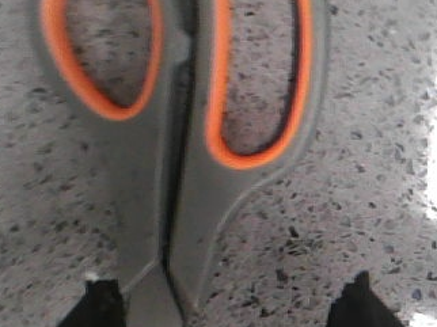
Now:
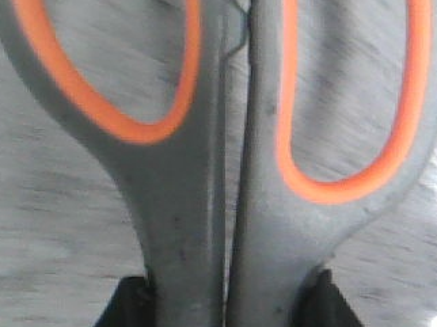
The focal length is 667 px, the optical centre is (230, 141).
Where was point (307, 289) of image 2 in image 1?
on the gripper
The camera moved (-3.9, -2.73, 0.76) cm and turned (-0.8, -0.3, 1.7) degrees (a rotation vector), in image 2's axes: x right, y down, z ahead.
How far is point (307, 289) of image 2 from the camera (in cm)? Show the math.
Match in image 1: it moves with the camera, so can't triangulate
Depth ~ 10.9 cm
